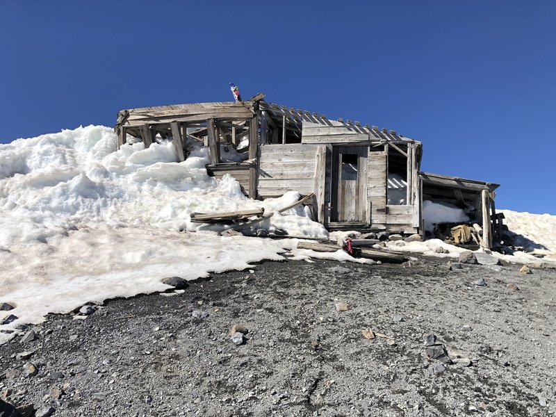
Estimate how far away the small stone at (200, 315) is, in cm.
603.1
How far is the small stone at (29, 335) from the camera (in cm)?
520.7
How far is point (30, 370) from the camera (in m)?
4.512
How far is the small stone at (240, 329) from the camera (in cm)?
542.2
